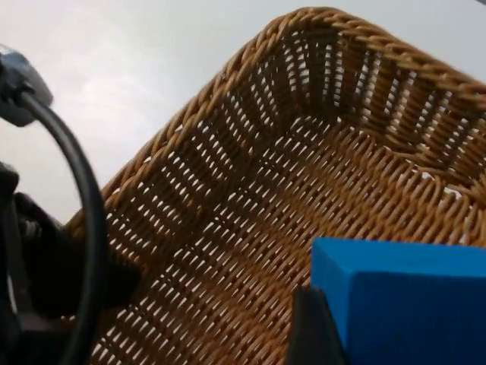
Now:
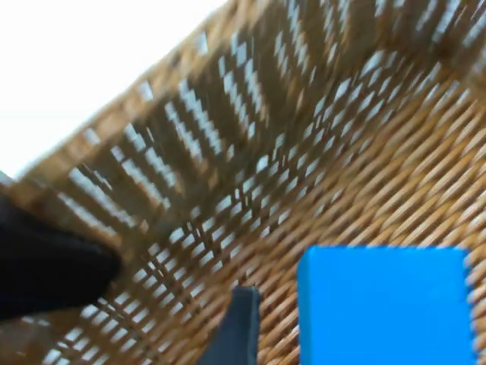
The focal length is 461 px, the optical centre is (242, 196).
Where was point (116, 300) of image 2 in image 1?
[140, 303]
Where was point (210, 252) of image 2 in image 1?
[203, 260]
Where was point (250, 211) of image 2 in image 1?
[227, 228]
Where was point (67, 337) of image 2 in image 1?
[107, 333]
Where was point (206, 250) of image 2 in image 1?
[199, 259]
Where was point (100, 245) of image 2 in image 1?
[125, 261]
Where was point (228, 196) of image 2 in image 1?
[211, 220]
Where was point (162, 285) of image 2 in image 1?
[171, 288]
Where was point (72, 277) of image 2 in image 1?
[109, 283]
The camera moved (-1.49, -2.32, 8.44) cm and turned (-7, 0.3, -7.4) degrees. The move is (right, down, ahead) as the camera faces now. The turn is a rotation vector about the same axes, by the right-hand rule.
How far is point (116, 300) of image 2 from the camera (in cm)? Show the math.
Match in image 1: (140, 303)
Lens distortion: small
Without the rotation = (140, 303) rotated by (7, -0.3, 7.4) degrees = (130, 231)
Shift in y = 231 − 300 = -69 px
Pixels from centre = 231 − 196 = 35 px
Depth = (focal length × move down − pixels from centre × move ahead) / shift = (461 × (-2.32) − 35 × 8.44) / (-69) = (-1069.52 − 295.4) / (-69) = -1364.92 / (-69) = 19.8 cm
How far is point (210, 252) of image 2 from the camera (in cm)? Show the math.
Match in image 1: (203, 260)
Lens distortion: small
Without the rotation = (203, 260) rotated by (7, -0.3, 7.4) degrees = (197, 198)
Shift in y = 198 − 252 = -54 px
Pixels from centre = 198 − 196 = 2 px
Depth = (focal length × move down − pixels from centre × move ahead) / shift = (461 × (-2.32) − 2 × 8.44) / (-54) = (-1069.52 − 16.88) / (-54) = -1086.4 / (-54) = 20.1 cm
